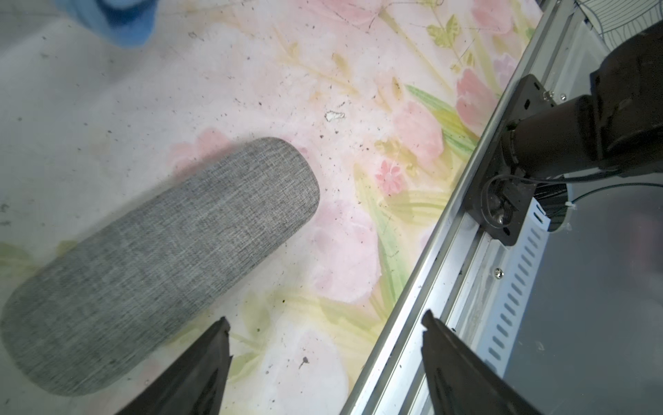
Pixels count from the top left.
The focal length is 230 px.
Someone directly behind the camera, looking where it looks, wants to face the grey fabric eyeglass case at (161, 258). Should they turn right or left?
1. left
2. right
1

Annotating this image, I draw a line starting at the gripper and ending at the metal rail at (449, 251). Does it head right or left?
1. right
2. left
1

